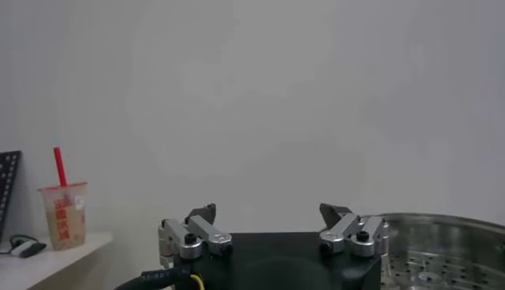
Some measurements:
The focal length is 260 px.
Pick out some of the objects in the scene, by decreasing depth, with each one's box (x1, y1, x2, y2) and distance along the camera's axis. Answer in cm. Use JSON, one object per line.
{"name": "black perforated panel", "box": [0, 151, 21, 240], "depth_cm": 69.3}
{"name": "red straw", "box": [54, 147, 67, 187], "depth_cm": 57.5}
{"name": "plastic cup", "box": [39, 182, 88, 251], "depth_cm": 55.2}

